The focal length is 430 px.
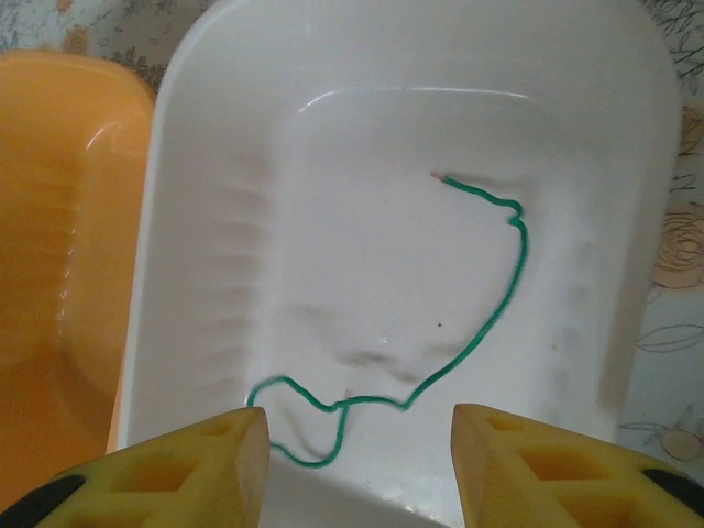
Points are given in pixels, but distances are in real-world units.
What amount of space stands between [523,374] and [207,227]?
14.2 cm

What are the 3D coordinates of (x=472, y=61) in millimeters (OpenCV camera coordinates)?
(46, -80, 168)

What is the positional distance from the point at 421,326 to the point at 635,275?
0.092 m

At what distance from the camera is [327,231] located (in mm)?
200

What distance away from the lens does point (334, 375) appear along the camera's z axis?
20.1 cm

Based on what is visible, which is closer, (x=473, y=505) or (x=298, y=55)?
(x=473, y=505)

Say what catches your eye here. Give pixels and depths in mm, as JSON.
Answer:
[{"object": "white bin", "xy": [210, 166], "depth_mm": 177}]

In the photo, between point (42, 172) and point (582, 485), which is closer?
point (582, 485)

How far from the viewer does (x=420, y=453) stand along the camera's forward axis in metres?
0.184

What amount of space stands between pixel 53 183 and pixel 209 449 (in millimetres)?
272

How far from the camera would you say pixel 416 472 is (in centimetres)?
18.5

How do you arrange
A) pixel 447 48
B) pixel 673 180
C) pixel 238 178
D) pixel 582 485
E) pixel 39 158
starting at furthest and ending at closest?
1. pixel 39 158
2. pixel 238 178
3. pixel 447 48
4. pixel 673 180
5. pixel 582 485

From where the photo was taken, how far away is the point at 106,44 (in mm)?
280

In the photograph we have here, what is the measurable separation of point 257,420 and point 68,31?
34.1 centimetres

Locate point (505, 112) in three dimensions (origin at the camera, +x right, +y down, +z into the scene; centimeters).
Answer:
(5.8, -5.8, 16.4)

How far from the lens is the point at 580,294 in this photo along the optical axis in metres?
0.154

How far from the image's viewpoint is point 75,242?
0.287 meters

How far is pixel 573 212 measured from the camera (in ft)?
0.497
